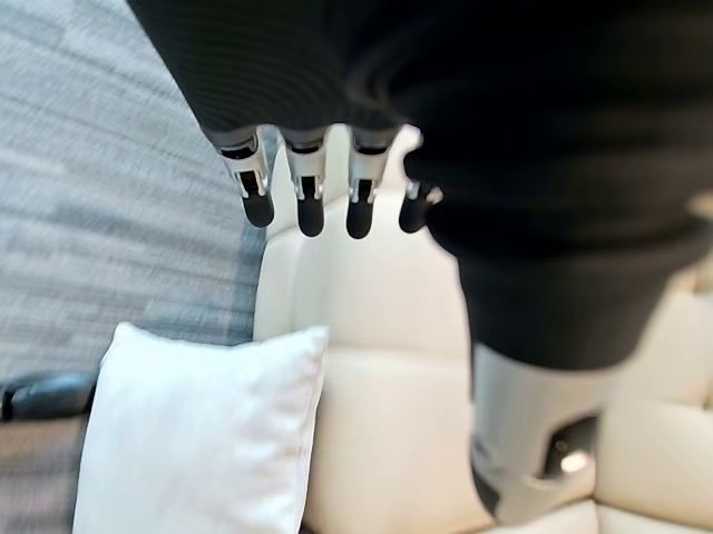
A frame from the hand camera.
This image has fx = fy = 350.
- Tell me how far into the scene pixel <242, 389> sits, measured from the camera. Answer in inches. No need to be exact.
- 15 inches.
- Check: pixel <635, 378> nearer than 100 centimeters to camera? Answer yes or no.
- Yes.
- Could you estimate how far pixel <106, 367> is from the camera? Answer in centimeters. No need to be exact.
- 53 centimeters.
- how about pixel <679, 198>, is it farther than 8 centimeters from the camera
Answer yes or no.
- No.
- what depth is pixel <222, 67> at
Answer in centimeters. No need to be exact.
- 7 centimeters.
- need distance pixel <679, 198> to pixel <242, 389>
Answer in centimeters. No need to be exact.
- 39 centimeters.
